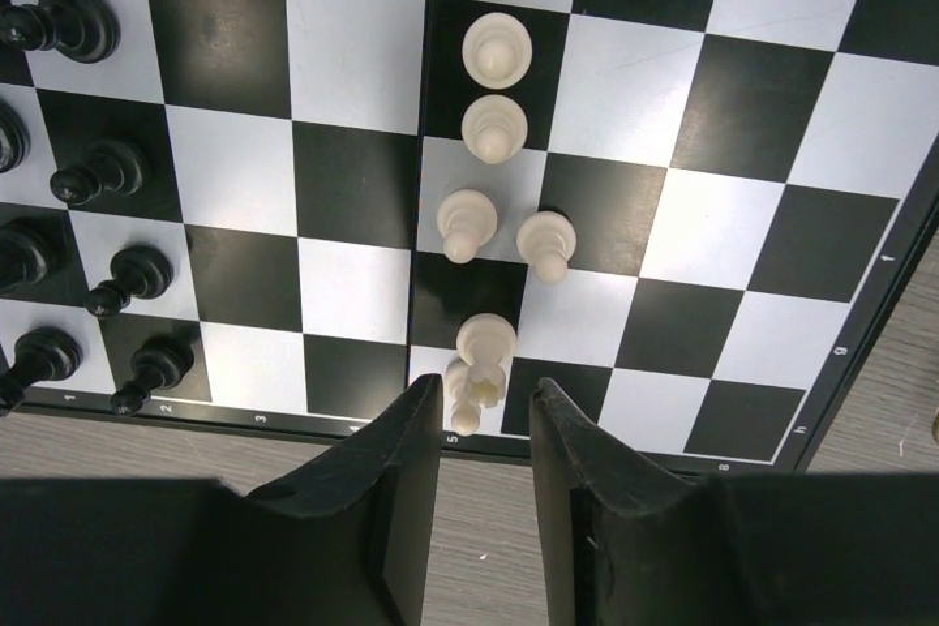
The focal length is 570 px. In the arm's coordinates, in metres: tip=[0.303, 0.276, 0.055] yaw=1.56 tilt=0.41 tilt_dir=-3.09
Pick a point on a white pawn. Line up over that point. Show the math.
White pawn: pixel (467, 211)
Where the gripper would land: (483, 380)
Offset right in the image ≈ -0.003 m
Offset up in the image ≈ 0.043 m
Image right, in the arm's axes = (cos(yaw), sin(yaw)) = (cos(1.56), sin(1.56)) = (0.011, 1.000)
Image up, in the arm's axes = (-sin(yaw), cos(yaw)) = (-1.000, 0.011)
Move = offset right × image right + offset up × image up = -0.003 × (0.011, 1.000) + 0.043 × (-1.000, 0.011) = (-0.043, -0.003) m
New position = tip + move = (0.303, 0.276) + (-0.043, -0.003) = (0.260, 0.273) m
Distance to move = √((-0.043)² + (-0.003)²) = 0.043 m
Already lined up (within 0.02 m)? 0.043 ≥ 0.02, so no
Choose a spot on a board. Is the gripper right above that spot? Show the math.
Board: pixel (755, 137)
Where the gripper would land: (483, 380)
Offset right in the image ≈ 0.068 m
Offset up in the image ≈ 0.061 m
Image right, in the arm's axes = (cos(yaw), sin(yaw)) = (cos(1.56), sin(1.56)) = (0.011, 1.000)
Image up, in the arm's axes = (-sin(yaw), cos(yaw)) = (-1.000, 0.011)
Move = offset right × image right + offset up × image up = 0.068 × (0.011, 1.000) + 0.061 × (-1.000, 0.011) = (-0.060, 0.069) m
New position = tip + move = (0.303, 0.276) + (-0.060, 0.069) = (0.243, 0.345) m
Distance to move = √((-0.060)² + 0.069²) = 0.091 m
Lined up (within 0.02 m)? 0.091 ≥ 0.02, so no
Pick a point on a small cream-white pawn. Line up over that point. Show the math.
Small cream-white pawn: pixel (544, 238)
Where the gripper would land: (483, 380)
Offset right in the image ≈ 0.017 m
Offset up in the image ≈ 0.036 m
Image right, in the arm's axes = (cos(yaw), sin(yaw)) = (cos(1.56), sin(1.56)) = (0.011, 1.000)
Image up, in the arm's axes = (-sin(yaw), cos(yaw)) = (-1.000, 0.011)
Move = offset right × image right + offset up × image up = 0.017 × (0.011, 1.000) + 0.036 × (-1.000, 0.011) = (-0.036, 0.017) m
New position = tip + move = (0.303, 0.276) + (-0.036, 0.017) = (0.267, 0.293) m
Distance to move = √((-0.036)² + 0.017²) = 0.040 m
Already lined up (within 0.02 m)? 0.040 ≥ 0.02, so no
